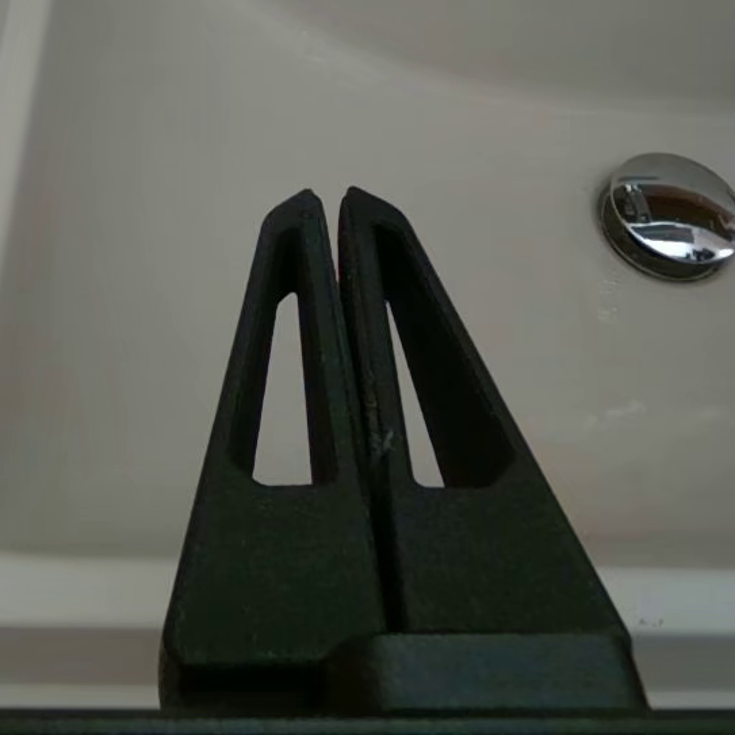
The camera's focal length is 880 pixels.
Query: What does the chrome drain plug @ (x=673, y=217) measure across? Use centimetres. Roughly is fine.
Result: 7
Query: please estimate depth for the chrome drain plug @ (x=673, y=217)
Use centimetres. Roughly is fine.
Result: 43
